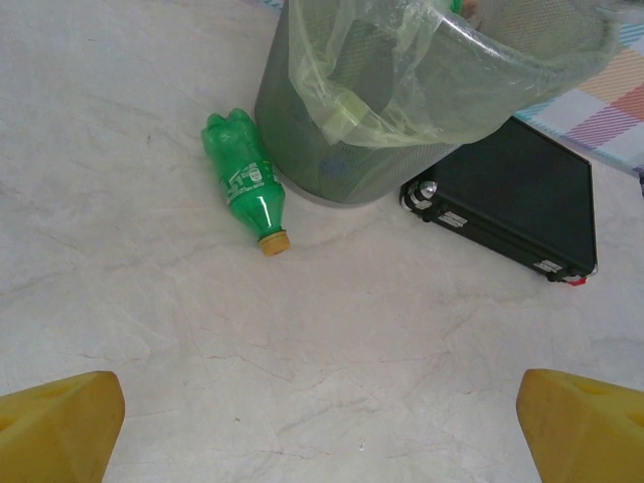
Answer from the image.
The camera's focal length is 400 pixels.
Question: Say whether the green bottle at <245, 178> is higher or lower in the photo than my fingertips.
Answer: higher

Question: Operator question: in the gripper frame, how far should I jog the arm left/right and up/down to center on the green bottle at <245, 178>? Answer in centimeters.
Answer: left by 7.2 cm, down by 4.4 cm

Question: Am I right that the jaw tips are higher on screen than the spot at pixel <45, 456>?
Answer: yes

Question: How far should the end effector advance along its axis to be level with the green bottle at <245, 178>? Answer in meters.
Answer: 0.318 m

